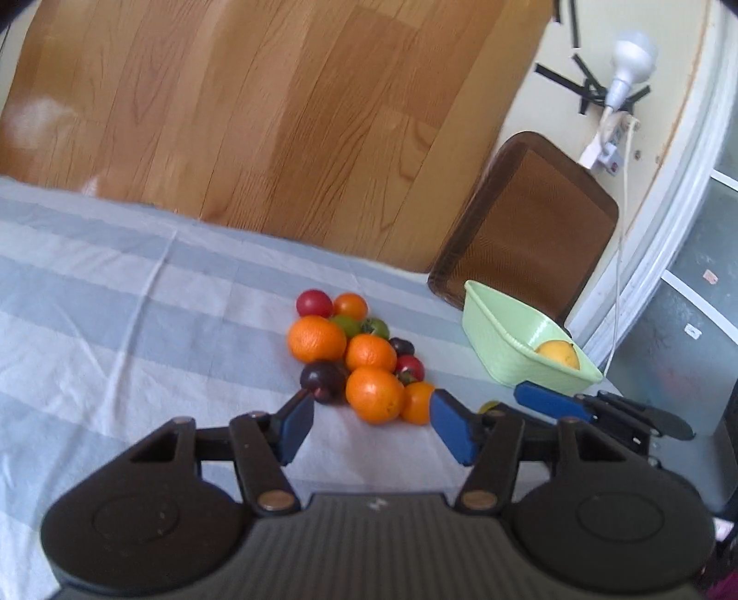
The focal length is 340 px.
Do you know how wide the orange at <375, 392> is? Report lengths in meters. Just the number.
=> 0.037
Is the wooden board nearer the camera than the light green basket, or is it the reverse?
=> light green basket
